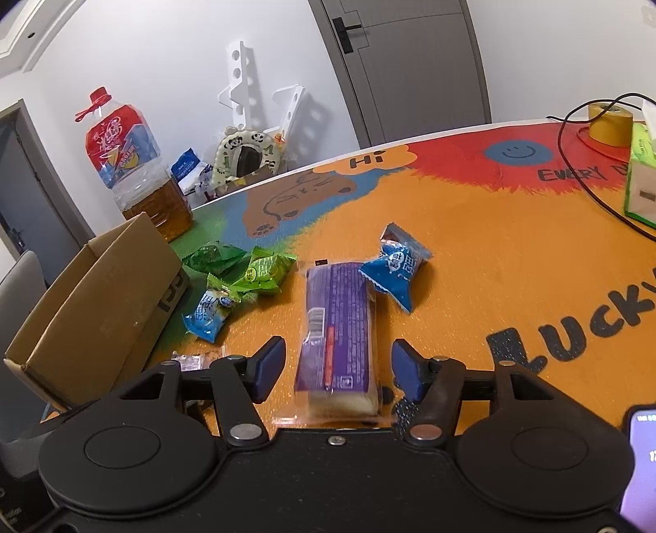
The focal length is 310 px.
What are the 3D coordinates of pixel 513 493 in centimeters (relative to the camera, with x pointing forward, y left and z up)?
(3.5, -3.0, -3.8)

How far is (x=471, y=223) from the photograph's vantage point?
24.7 cm

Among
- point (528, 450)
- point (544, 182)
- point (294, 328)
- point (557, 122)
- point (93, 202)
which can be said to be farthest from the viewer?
point (93, 202)

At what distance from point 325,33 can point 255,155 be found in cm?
81.2

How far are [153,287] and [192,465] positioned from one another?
259 mm

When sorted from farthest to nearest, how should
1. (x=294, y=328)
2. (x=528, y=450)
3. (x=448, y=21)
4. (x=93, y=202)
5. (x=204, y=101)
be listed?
(x=93, y=202) > (x=204, y=101) > (x=448, y=21) > (x=294, y=328) > (x=528, y=450)

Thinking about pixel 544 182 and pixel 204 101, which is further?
pixel 204 101

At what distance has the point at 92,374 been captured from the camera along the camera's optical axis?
17.3 centimetres

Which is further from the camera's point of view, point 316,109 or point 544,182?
point 316,109

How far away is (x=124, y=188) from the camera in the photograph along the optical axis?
14.77 inches

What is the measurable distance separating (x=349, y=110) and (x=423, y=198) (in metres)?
1.57

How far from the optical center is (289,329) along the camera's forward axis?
222 millimetres

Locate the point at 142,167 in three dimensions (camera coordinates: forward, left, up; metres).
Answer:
(0.373, 0.291, 0.155)

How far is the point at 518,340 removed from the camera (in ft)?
0.51

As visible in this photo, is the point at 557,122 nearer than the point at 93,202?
Yes

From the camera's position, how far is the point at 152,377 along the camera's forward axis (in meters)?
0.08

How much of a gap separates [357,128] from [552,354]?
1791mm

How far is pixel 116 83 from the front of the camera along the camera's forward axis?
140.5 centimetres

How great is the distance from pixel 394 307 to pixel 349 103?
1706 millimetres

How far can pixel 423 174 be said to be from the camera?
0.34 m

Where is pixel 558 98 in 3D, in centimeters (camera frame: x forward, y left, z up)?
(78.9, -83.8, 65.3)

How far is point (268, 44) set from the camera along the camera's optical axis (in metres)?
1.35

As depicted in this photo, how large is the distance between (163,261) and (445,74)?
1794mm
